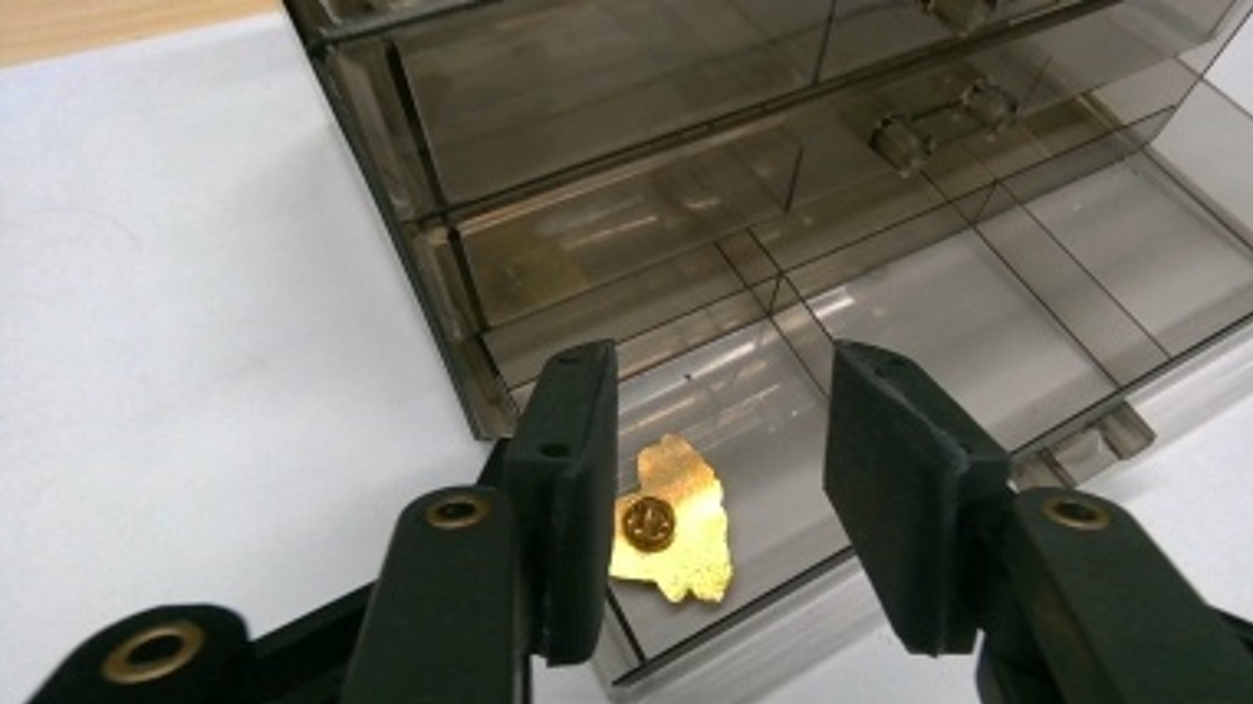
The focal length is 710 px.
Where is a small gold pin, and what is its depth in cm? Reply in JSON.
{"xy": [672, 551], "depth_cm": 15.4}
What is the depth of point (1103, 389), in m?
0.182
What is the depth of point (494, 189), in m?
0.112
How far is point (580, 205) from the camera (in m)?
0.124
